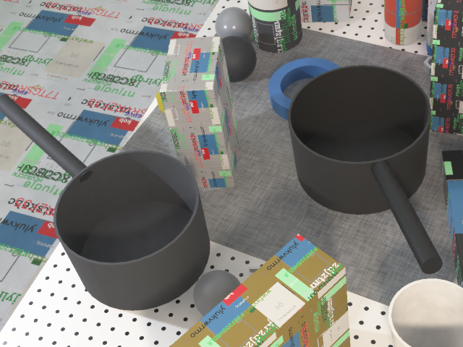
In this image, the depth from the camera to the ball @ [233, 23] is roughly 1207 mm.
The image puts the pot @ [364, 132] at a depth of 1083 mm.
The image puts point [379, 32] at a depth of 1223 mm.
